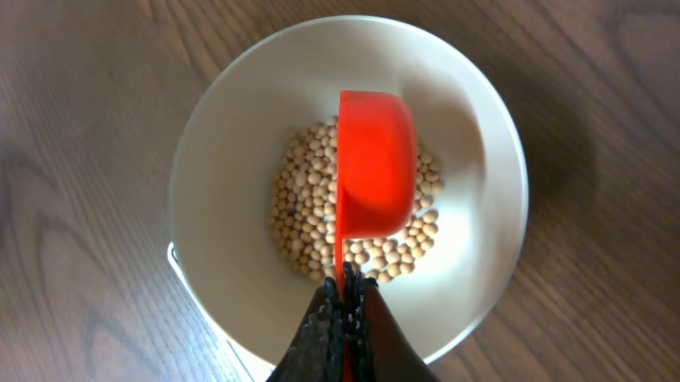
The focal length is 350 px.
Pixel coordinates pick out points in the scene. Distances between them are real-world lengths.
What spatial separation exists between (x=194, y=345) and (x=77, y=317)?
127 mm

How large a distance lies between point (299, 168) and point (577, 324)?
199 millimetres

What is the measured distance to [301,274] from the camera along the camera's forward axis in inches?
8.46

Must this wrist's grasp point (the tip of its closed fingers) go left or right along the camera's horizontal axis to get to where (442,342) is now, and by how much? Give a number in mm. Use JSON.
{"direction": "right", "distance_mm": 42}

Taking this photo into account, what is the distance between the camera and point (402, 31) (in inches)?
6.21

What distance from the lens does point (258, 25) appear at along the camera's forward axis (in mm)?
299

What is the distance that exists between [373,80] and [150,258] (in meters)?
0.242

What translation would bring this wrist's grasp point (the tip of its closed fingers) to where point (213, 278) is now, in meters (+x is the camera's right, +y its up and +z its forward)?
(-0.064, -0.012, 0.084)

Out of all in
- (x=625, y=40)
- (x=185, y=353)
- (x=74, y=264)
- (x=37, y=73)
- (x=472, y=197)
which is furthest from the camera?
(x=37, y=73)

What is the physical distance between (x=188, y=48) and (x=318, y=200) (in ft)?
0.690

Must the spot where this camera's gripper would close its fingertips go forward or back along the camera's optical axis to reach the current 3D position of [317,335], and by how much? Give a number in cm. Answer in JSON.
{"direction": "back", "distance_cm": 2.3}

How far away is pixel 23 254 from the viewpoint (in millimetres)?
338

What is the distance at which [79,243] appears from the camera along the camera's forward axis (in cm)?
32.1

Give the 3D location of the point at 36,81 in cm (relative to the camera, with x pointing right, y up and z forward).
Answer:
(-31.9, 11.5, 36.3)

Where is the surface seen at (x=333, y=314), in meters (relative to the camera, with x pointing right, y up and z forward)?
(-0.001, -0.029, 0.080)

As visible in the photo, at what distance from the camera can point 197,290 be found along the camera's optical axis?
168 mm

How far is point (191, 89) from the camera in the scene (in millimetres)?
309

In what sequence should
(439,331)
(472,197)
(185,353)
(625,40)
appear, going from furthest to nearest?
(185,353) → (625,40) → (472,197) → (439,331)

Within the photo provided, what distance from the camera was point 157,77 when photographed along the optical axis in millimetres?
321

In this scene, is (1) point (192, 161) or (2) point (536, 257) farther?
(2) point (536, 257)

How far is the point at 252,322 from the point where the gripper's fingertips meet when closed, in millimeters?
92

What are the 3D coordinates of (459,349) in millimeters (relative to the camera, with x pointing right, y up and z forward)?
(81, -106, 226)

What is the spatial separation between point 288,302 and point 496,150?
13.4cm

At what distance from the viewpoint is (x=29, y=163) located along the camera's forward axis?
35.1cm

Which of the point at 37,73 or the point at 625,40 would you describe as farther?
the point at 37,73

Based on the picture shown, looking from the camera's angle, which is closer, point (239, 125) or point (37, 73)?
point (239, 125)
